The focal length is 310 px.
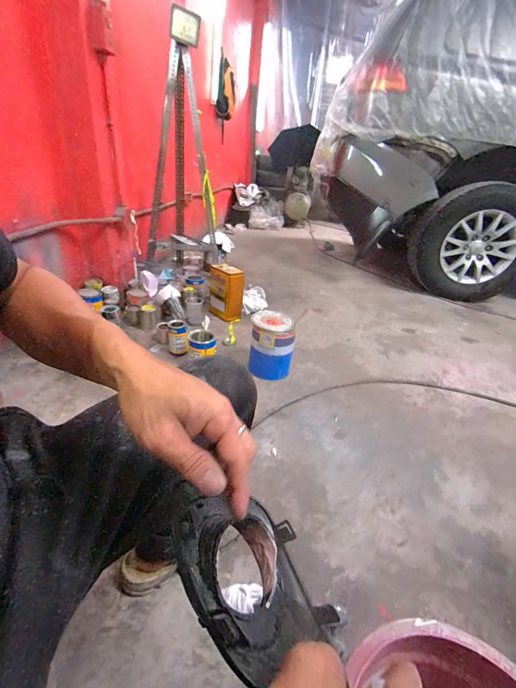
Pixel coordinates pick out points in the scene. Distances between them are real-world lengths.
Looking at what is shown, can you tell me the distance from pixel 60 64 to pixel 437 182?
5.872ft

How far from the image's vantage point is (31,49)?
42.10 inches

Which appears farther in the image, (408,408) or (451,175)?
(451,175)

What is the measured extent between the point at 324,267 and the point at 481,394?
4.895 feet

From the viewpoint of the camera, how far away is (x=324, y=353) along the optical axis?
1.347m

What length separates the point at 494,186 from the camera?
175.6 centimetres

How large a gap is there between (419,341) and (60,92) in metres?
1.832

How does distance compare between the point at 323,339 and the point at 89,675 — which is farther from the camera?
the point at 323,339

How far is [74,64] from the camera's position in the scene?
1.146m

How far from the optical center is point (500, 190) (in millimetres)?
1741

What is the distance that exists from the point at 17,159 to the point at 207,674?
151.9 centimetres

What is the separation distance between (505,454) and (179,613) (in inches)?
36.33

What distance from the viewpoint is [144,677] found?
1.543ft

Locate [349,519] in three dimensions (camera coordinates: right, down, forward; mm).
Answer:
(207, 397, 704)

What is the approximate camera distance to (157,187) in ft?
6.125

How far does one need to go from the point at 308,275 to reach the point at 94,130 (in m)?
1.441

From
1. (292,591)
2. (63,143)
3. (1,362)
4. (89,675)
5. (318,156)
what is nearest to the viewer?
(292,591)

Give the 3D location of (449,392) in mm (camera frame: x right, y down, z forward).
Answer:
(706, 180, 1147)

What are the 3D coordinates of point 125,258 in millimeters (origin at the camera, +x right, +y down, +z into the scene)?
(-642, -412, 1504)

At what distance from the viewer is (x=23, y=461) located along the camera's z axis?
0.347 meters

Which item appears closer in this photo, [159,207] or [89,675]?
[89,675]

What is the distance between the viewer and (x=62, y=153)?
48.06 inches

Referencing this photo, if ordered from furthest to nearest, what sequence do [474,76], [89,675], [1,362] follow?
1. [474,76]
2. [1,362]
3. [89,675]
